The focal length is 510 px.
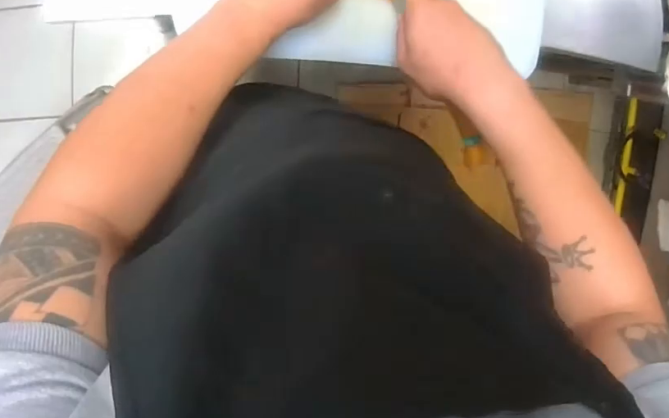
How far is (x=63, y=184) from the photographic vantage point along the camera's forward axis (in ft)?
0.834

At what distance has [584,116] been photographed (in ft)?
4.967

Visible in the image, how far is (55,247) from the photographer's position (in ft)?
0.748

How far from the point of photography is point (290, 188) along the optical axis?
28.0cm

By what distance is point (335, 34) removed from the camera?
47.1 centimetres

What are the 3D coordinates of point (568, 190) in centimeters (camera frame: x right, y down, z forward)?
(17.8, -1.5, 35.5)

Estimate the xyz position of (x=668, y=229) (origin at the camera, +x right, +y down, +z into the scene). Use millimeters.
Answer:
(941, 49, 1197)

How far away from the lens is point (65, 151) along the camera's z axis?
0.877 ft

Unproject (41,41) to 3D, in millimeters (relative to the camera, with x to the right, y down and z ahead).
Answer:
(-746, -439, 1088)

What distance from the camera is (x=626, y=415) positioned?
19.7 centimetres

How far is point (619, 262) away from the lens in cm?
34.4

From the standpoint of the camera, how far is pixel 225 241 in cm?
23.1
